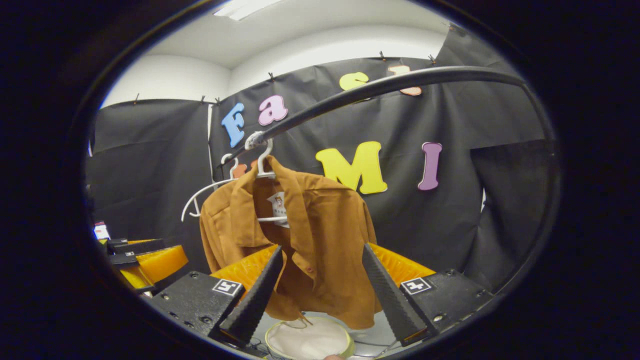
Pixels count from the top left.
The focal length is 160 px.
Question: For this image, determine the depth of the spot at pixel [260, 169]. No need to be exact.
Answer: approximately 29 cm

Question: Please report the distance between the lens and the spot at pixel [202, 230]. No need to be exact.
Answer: approximately 29 cm

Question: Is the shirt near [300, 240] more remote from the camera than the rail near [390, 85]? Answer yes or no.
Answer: yes

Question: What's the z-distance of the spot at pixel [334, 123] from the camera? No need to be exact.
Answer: approximately 82 cm

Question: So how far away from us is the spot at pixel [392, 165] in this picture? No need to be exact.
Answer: approximately 77 cm

